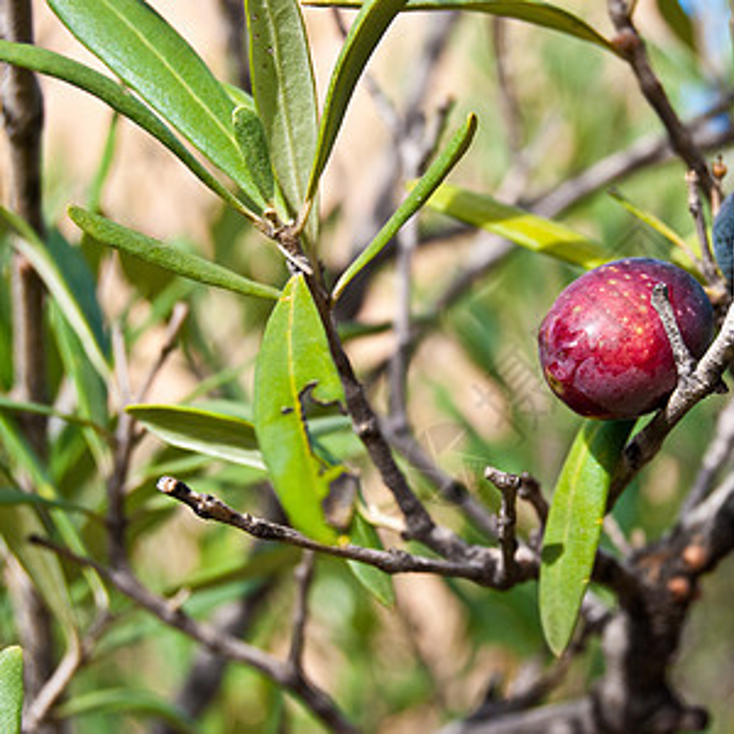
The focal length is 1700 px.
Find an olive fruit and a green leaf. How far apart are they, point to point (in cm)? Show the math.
Olive fruit: pixel (620, 338), depth ≈ 18.8 cm
Green leaf: pixel (287, 400), depth ≈ 18.3 cm
Gap across the image ≈ 3.7 cm
Depth gap = 18.8 − 18.3 = 0.5 cm
Total distance = √(gap across the image² + depth gap²) = √(3.7² + 0.5²) = 3.7 cm
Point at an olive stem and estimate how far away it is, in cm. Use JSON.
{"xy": [674, 331], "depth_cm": 18.0}
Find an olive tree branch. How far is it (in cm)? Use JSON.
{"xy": [373, 556], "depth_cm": 19.1}
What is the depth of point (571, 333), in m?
0.191
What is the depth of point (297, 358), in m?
0.182
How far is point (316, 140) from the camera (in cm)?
19.2
